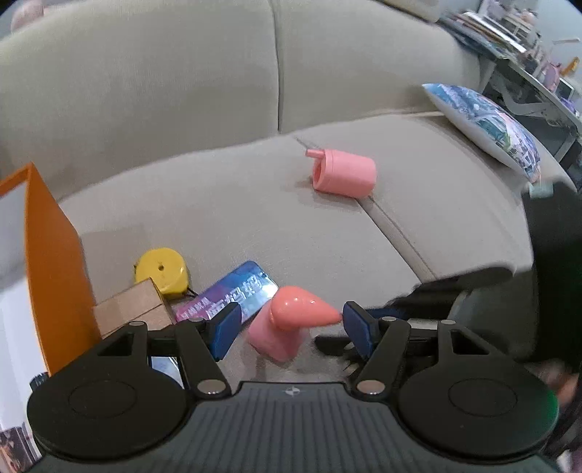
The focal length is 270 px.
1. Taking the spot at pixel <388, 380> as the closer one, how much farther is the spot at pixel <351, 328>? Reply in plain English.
The front-to-back separation from the spot at pixel <388, 380> back to the spot at pixel <351, 328> is 5.8 cm.
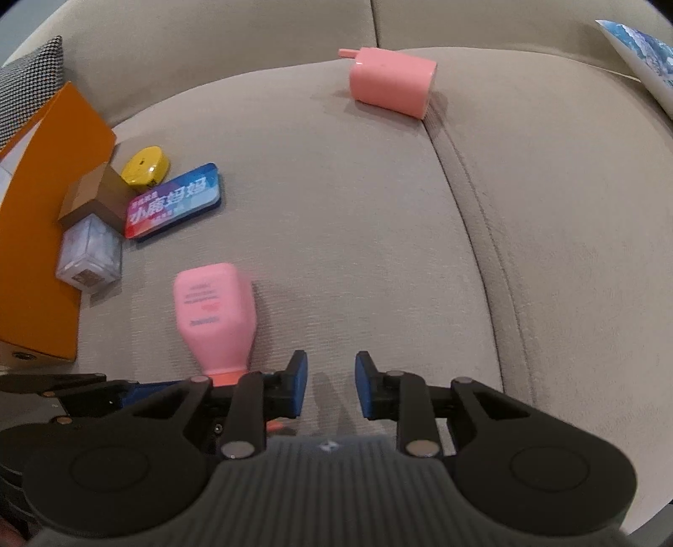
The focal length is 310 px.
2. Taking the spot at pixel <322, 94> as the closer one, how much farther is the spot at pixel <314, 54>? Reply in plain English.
The front-to-back separation from the spot at pixel <322, 94> back to the spot at pixel <314, 54> is 6.4 cm.
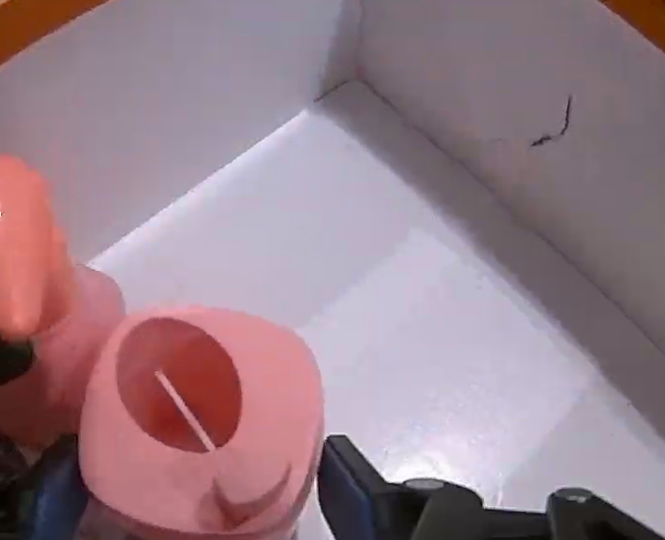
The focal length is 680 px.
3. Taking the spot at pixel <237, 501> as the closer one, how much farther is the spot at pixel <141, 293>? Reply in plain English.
The front-to-back separation from the spot at pixel <237, 501> back to the spot at pixel <141, 293> is 7.7 cm.
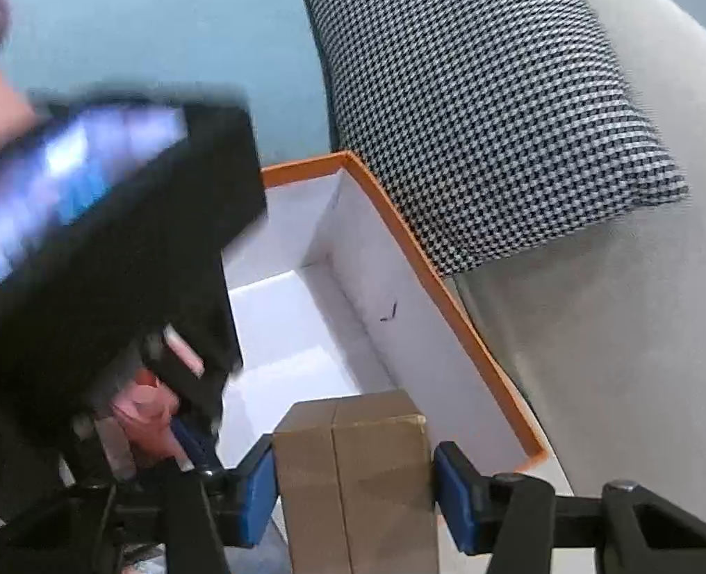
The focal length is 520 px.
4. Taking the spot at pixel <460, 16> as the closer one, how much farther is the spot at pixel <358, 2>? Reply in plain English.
The front-to-back separation from the spot at pixel <460, 16> back to the spot at pixel <358, 2> is 5.5 cm.
